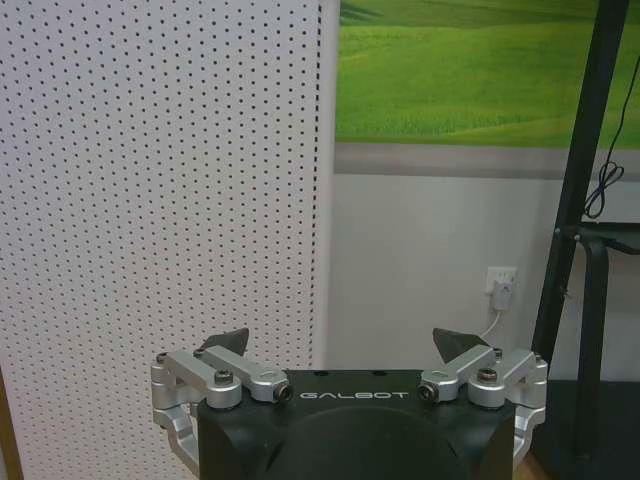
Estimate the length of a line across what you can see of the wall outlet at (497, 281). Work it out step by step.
Physical size ≈ 7.8 cm
Opposite edges: (486, 281), (514, 281)
Apparent size = 514 - 486 = 28 px
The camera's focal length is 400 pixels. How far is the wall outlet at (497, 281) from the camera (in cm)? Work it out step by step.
Distance from the camera = focal length · physical size / apparent size = 400 · 7.8 / 28 = 111.4 cm
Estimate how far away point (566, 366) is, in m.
1.231
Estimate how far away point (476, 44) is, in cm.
98.2
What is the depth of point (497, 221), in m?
1.108
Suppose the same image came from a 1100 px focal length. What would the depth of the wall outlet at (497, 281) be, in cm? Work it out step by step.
Distance from the camera = focal length · physical size / apparent size = 1100 · 7.8 / 28 = 306.4 cm
